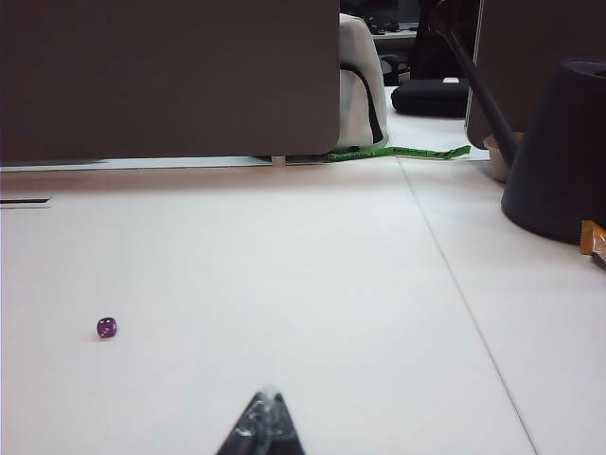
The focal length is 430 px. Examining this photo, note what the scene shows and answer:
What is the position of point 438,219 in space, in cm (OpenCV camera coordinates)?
(15.9, -0.8, 52.4)

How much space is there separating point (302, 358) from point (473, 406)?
0.121 m

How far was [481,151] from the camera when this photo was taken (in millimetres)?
748

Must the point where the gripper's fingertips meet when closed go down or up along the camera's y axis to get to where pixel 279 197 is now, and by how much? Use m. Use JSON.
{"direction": "up", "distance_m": 0.077}

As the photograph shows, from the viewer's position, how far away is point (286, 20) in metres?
0.601

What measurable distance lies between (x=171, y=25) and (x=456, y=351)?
0.559 m

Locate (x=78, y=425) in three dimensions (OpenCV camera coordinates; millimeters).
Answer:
(-149, 129, 280)

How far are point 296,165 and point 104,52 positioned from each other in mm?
327

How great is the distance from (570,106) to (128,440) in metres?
0.481

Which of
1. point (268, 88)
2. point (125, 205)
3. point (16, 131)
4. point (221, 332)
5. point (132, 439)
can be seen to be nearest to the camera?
point (132, 439)

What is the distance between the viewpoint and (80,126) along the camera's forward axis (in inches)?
26.84

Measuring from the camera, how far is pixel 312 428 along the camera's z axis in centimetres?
27.1

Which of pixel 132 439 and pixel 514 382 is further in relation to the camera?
pixel 514 382

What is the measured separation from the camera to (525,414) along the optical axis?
10.81 inches

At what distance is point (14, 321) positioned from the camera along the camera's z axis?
14.85 inches

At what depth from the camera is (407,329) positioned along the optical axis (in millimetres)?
350

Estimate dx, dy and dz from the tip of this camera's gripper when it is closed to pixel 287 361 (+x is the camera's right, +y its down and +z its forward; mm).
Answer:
(-7, 64, 227)

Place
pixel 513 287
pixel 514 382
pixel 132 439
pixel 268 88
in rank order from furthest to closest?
pixel 268 88 > pixel 513 287 > pixel 514 382 > pixel 132 439

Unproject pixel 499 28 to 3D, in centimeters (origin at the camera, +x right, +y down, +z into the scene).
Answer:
(26.7, -27.6, 60.5)

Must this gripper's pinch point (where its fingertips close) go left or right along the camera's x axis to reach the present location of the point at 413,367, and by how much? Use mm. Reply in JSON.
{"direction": "right", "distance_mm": 85}

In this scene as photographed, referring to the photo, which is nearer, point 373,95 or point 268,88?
point 268,88

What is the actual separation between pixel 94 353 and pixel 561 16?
2.262 ft

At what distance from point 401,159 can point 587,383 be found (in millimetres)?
482

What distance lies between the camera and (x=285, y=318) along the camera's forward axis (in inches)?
14.45

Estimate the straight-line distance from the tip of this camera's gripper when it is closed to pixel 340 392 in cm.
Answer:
21.6

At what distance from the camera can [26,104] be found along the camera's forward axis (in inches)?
26.28

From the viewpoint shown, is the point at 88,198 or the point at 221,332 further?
the point at 88,198
